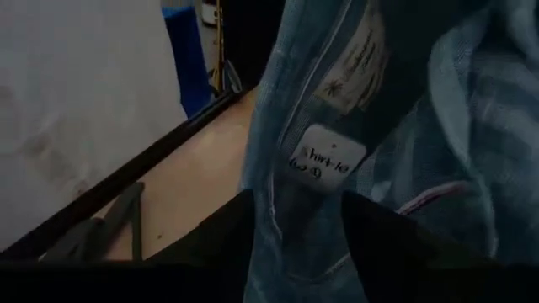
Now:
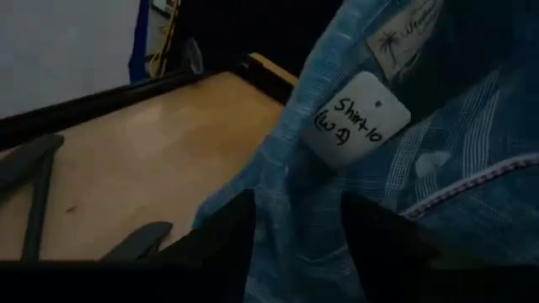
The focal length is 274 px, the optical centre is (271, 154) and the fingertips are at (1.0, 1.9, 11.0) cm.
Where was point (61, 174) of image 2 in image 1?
[151, 211]
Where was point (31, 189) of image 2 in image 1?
[131, 227]
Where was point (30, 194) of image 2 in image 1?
[131, 230]
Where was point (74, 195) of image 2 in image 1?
[162, 224]
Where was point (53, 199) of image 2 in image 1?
[146, 232]
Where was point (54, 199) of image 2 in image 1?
[147, 232]
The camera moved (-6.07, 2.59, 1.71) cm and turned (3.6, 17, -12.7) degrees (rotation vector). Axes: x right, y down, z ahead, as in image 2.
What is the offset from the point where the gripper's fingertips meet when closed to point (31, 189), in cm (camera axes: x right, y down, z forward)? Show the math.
In image 1: (131, 227)
Lens distortion: small
With the camera's turn undone = (131, 227) rotated by (-3.6, -17, 12.7) degrees = (-18, 214)
Disparity in x = -18 - 31 = -49 px
Pixels from centre = -18 - 271 = -289 px
Depth = (focal length * move right - pixels from centre * move ahead) / disparity = (274 * (-6.07) - (-289) * 1.71) / (-49) = (-1663.18 - (-494.19)) / (-49) = -1168.99 / (-49) = 23.9 cm
Right of the camera ≈ -21.3 cm
Down from the camera ≈ 3.1 cm
From the fingertips = (right, down, depth) - fingertips = (-21.3, 3.1, 23.9) - (1.0, 1.9, 11.0) = (-22.3, 1.2, 12.9) cm
Between the fingers? no
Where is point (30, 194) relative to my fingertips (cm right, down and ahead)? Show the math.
In image 1: (131, 230)
Lens distortion: small
With the camera's turn undone = (131, 230) rotated by (-3.6, -17, 12.7) degrees = (-19, 218)
Disparity in x = -19 - 30 = -49 px
Pixels from centre = -19 - 271 = -290 px
Depth = (focal length * move right - pixels from centre * move ahead) / disparity = (274 * (-6.07) - (-290) * 1.71) / (-49) = (-1663.18 - (-495.9)) / (-49) = -1167.28 / (-49) = 23.8 cm
Right of the camera ≈ -21.3 cm
Down from the camera ≈ 3.5 cm
From the fingertips = (right, down, depth) - fingertips = (-21.3, 3.5, 23.8) - (1.0, 1.9, 11.0) = (-22.3, 1.6, 12.8) cm
Between the fingers? no
